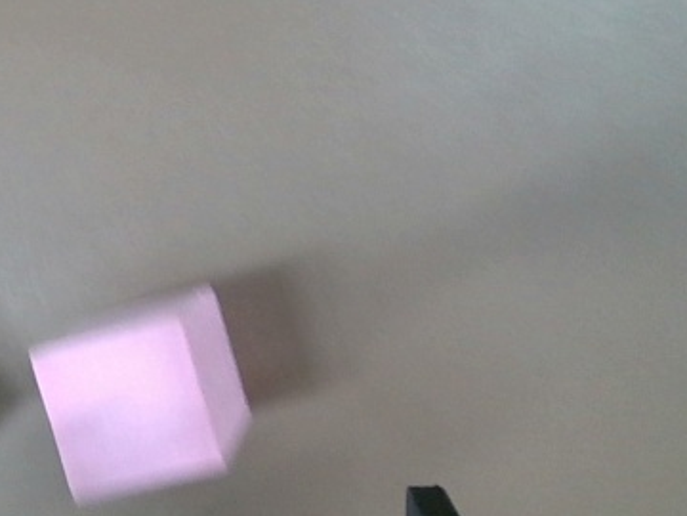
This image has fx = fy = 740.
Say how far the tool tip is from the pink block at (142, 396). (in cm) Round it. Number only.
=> 11
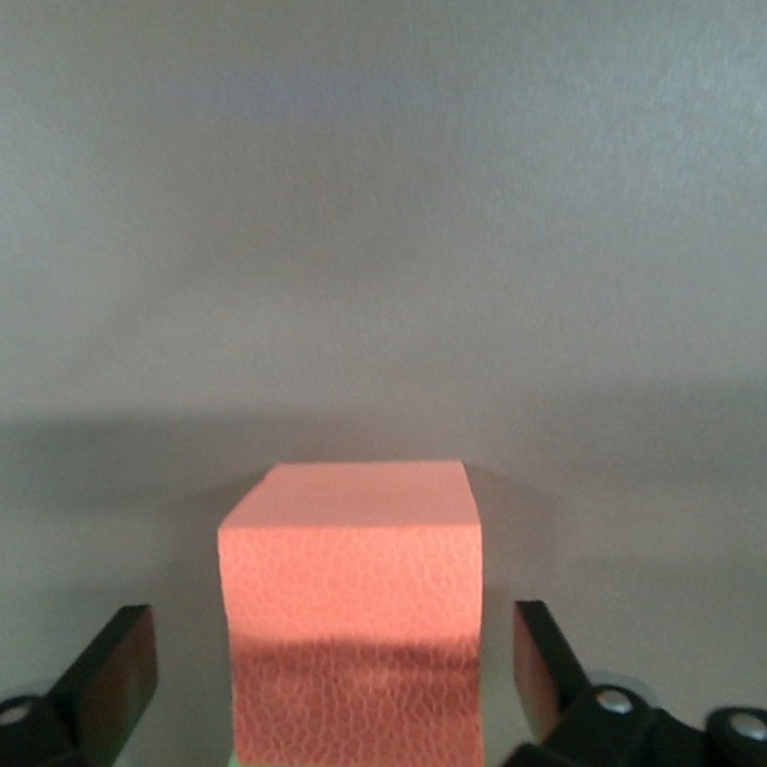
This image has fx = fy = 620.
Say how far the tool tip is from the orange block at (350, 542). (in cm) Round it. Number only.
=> 4
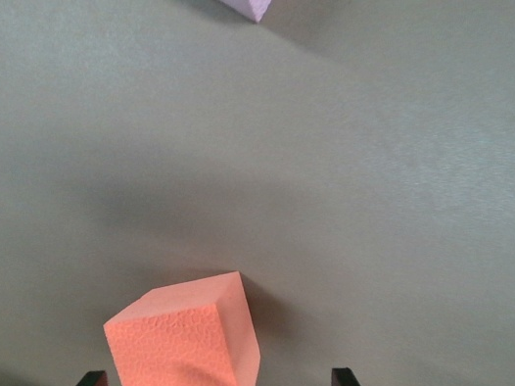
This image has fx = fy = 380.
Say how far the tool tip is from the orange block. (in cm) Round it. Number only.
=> 2
